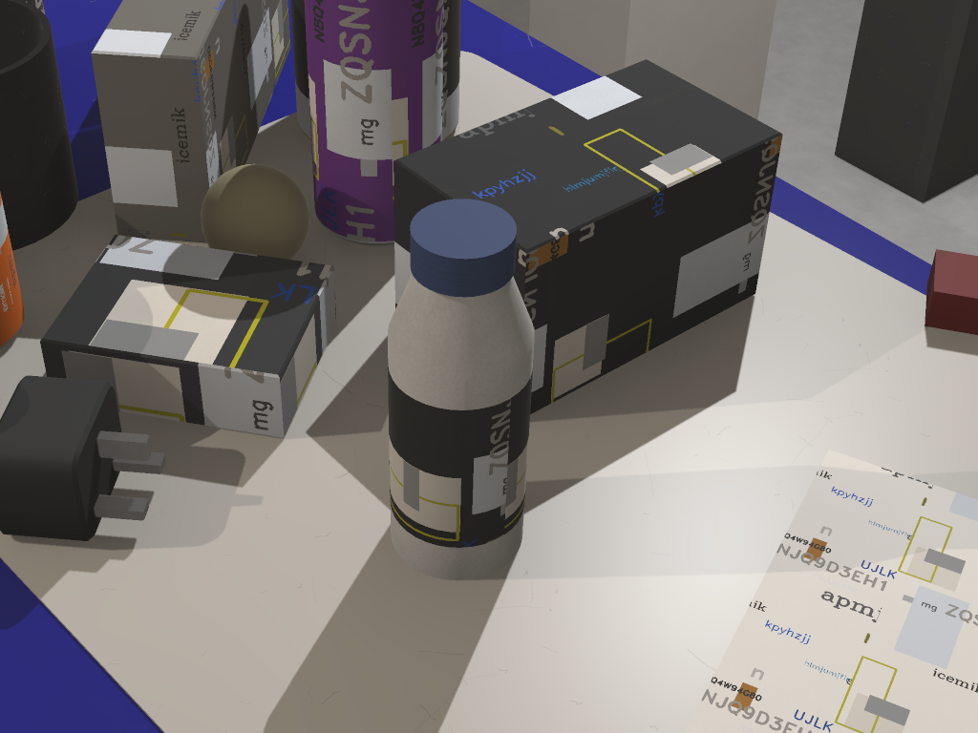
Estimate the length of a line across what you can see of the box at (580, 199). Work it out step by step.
Actual size: about 10.2 cm
Endpoints: (541, 101), (642, 353)
Size in pixels = sqrt((642 - 541)^2 + (353 - 101)^2) = 271 px
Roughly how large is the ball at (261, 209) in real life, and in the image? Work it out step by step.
Actual size: about 4.1 cm
Endpoints: (202, 201), (309, 216)
Size in pixels = sqrt((309 - 202)^2 + (216 - 201)^2) = 108 px
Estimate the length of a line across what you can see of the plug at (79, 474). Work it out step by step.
Actual size: about 5.2 cm
Endpoints: (74, 539), (87, 380)
Size in pixels = sqrt((87 - 74)^2 + (539 - 380)^2) = 160 px
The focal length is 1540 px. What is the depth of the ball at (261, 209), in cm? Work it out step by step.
Depth = focal length * actual size / size in pixels = 1540 * 4.1 / 108 = 58.5 cm
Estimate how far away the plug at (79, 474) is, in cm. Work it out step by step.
Depth = focal length * actual size / size in pixels = 1540 * 5.2 / 160 = 50.0 cm
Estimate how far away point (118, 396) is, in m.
0.545
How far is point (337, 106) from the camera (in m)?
0.593
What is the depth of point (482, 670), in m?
0.464
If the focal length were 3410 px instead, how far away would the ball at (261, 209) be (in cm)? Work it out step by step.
Depth = focal length * actual size / size in pixels = 3410 * 4.1 / 108 = 129.5 cm
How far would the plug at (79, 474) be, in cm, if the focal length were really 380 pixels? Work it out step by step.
Depth = focal length * actual size / size in pixels = 380 * 5.2 / 160 = 12.3 cm
